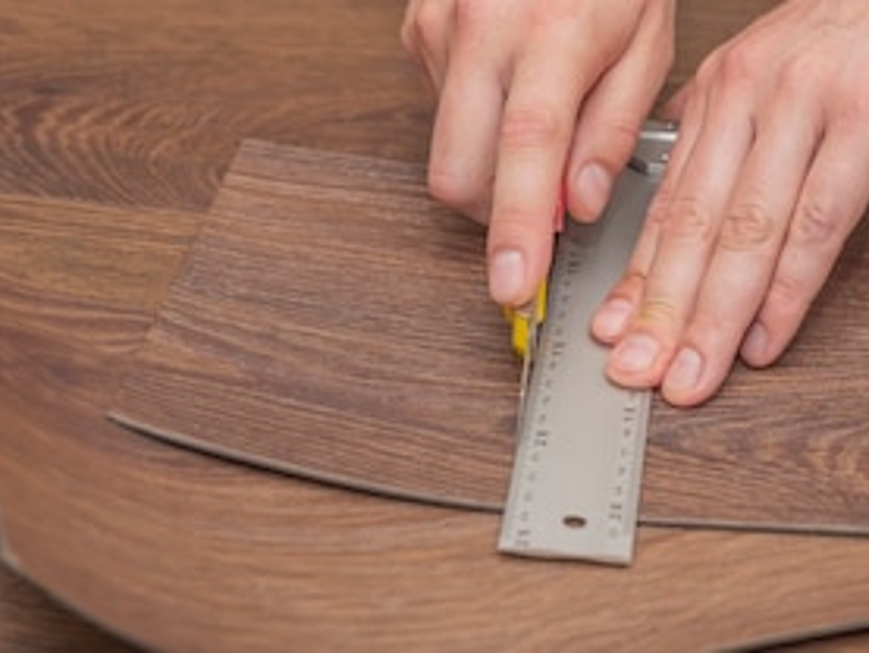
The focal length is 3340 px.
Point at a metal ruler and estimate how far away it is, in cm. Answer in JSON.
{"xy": [581, 393], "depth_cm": 118.8}
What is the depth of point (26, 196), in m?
1.35
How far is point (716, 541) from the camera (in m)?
1.13
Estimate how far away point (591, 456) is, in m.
1.16
